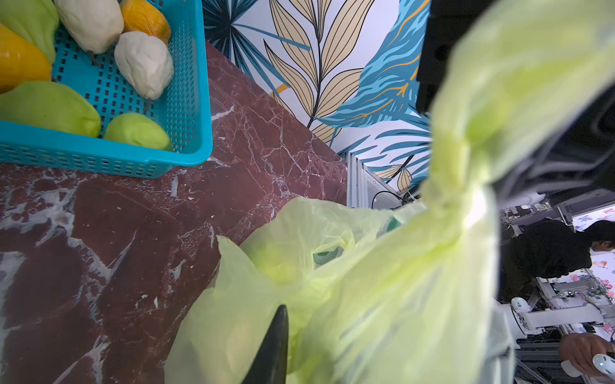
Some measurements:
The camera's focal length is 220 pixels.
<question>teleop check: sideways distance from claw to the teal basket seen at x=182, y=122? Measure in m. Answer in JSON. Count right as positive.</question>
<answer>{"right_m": -0.176}</answer>
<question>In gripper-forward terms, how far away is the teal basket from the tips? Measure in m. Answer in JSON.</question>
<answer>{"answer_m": 0.253}</answer>
